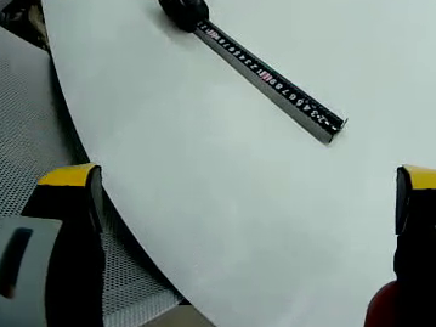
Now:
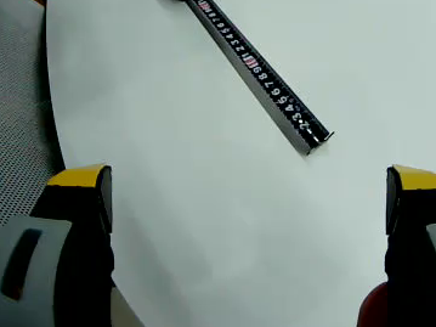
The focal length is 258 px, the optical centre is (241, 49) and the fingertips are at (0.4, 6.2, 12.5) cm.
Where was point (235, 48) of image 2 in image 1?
[249, 66]
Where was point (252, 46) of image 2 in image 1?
[263, 63]
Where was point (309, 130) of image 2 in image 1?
[326, 122]
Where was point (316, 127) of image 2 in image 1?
[332, 118]
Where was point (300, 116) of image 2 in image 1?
[317, 112]
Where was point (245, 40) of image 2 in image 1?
[256, 58]
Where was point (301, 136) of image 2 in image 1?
[321, 128]
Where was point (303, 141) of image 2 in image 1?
[323, 132]
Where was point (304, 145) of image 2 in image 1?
[325, 134]
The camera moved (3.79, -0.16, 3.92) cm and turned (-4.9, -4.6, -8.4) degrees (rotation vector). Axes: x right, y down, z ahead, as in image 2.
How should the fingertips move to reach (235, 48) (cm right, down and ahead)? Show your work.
Match in image 1: (249, 66)
Lens distortion: small
Without the rotation = (249, 66) rotated by (4.9, 4.6, 8.4) degrees = (269, 47)
Disparity in x = 269 − 235 = 34 px
Pixels from centre = 269 − 241 = 28 px
Depth = (focal length × move right − pixels from centre × move ahead) ÷ disparity = (258 × 3.79 − 28 × 3.92) ÷ 34 = (977.82 − 109.76) ÷ 34 = 868.06 ÷ 34 = 25.5 cm
Right of the camera = (x − centre x) × depth ÷ focal length = (235 − 241) × 25.5 ÷ 258 = -0.6 cm
Down from the camera = (y − centre y) × depth ÷ focal length = (48 − 49) × 25.5 ÷ 258 = -0.1 cm
From the fingertips = (right, down, depth) − fingertips = (-0.6, -0.1, 25.5) − (0.4, 6.2, 12.5) = (-1.0, -6.3, 13.0) cm
If I closed now, would that point be between the fingertips? no
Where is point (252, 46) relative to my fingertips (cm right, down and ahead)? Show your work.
Match in image 1: (263, 63)
Lens distortion: small
Without the rotation = (263, 63) rotated by (4.9, 4.6, 8.4) degrees = (283, 46)
Disparity in x = 283 − 252 = 31 px
Pixels from centre = 283 − 241 = 42 px
Depth = (focal length × move right − pixels from centre × move ahead) ÷ disparity = (258 × 3.79 − 42 × 3.92) ÷ 31 = (977.82 − 164.64) ÷ 31 = 813.18 ÷ 31 = 26.2 cm
Right of the camera = (x − centre x) × depth ÷ focal length = (252 − 241) × 26.2 ÷ 258 = 1.1 cm
Down from the camera = (y − centre y) × depth ÷ focal length = (46 − 49) × 26.2 ÷ 258 = -0.3 cm
From the fingertips = (right, down, depth) − fingertips = (1.1, -0.3, 26.2) − (0.4, 6.2, 12.5) = (0.7, -6.5, 13.7) cm
If I closed now, would that point be between the fingertips? no
